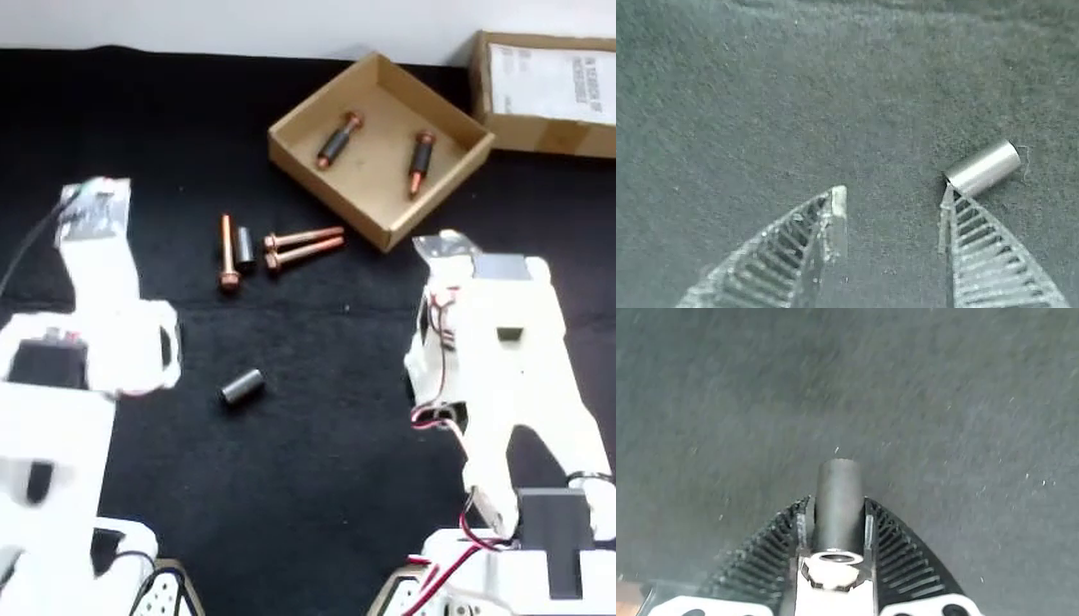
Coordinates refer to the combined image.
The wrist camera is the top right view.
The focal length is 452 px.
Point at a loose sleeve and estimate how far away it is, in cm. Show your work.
Location: (981, 167)
Endpoints: (975, 154), (992, 185)
Apparent size = sqrt((992 - 975)^2 + (185 - 154)^2) = 35 px
True size: about 1.6 cm
Distance from the camera = focal length * true size / apparent size = 452 * 1.6 / 35 = 20.7 cm
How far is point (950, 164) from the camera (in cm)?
21.8
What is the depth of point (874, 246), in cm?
21.8
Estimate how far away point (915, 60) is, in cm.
21.2
